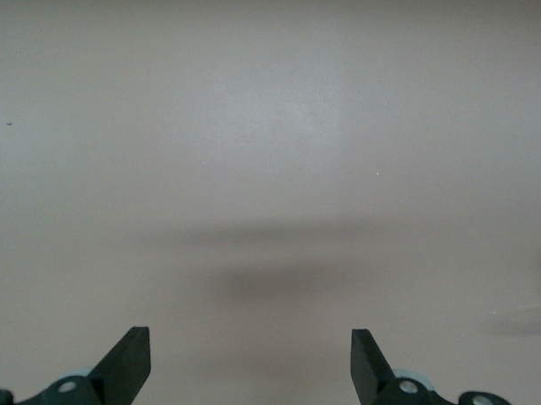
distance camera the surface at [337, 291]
22.1 in
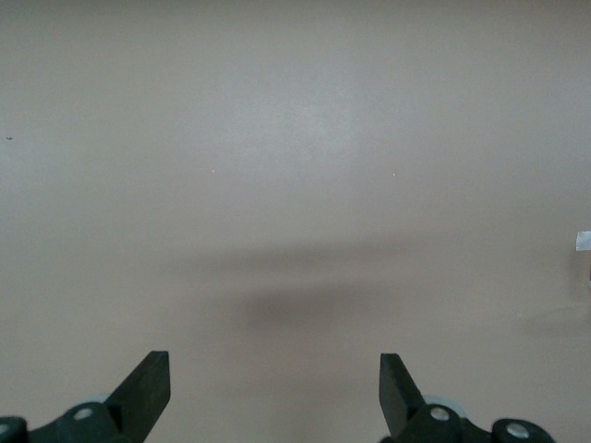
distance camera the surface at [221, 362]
23.0 in
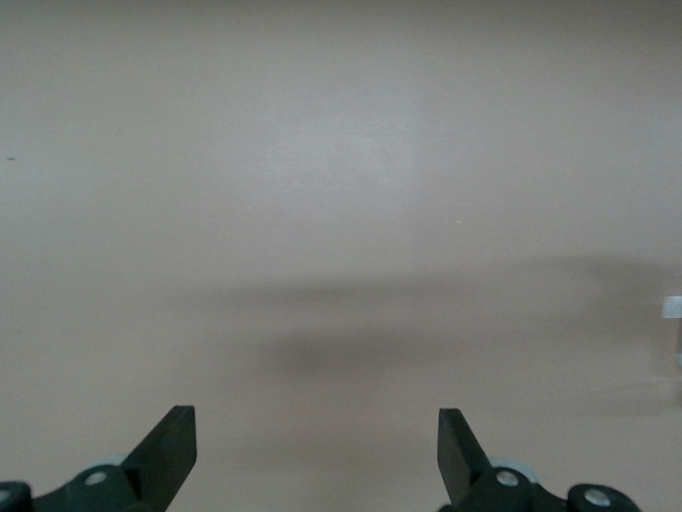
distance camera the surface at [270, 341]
22.1 in
